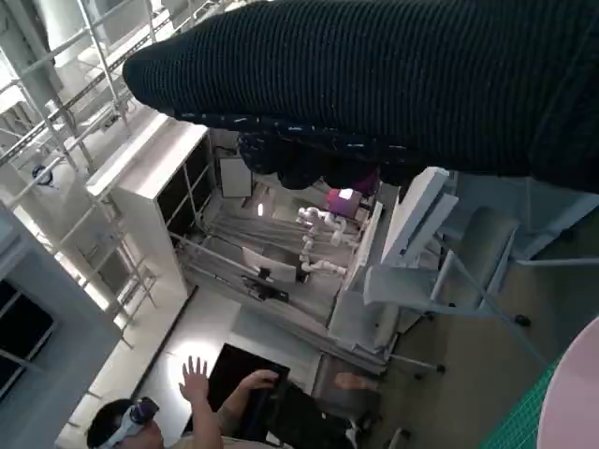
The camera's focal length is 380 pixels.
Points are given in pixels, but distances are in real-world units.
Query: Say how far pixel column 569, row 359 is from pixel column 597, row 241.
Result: Around 1.62 m.
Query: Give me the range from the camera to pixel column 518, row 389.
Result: Around 1.67 m.
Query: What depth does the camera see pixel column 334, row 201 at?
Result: Around 3.72 m.
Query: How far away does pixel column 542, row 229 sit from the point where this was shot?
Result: Around 1.83 m.
